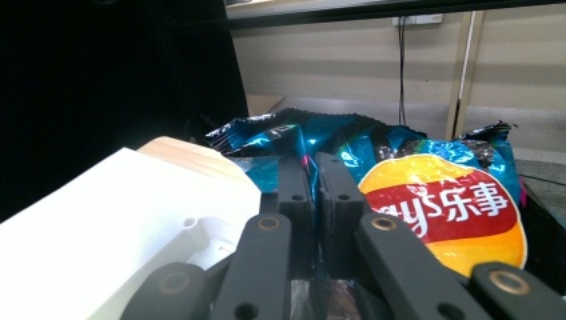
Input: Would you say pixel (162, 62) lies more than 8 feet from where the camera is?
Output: Nope.
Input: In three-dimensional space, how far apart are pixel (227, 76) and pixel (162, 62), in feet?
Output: Around 1.2 feet, point to point.
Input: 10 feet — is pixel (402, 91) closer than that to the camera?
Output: Yep.
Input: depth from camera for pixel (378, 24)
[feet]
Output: I'd estimate 3.8 feet.
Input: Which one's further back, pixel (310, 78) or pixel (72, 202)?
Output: Pixel (310, 78) is the more distant one.
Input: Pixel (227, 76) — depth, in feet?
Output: Maybe 4.2 feet.
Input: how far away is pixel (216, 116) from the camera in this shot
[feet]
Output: Its depth is about 4.9 feet.
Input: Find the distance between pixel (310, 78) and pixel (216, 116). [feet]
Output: It comes to 1.7 feet.
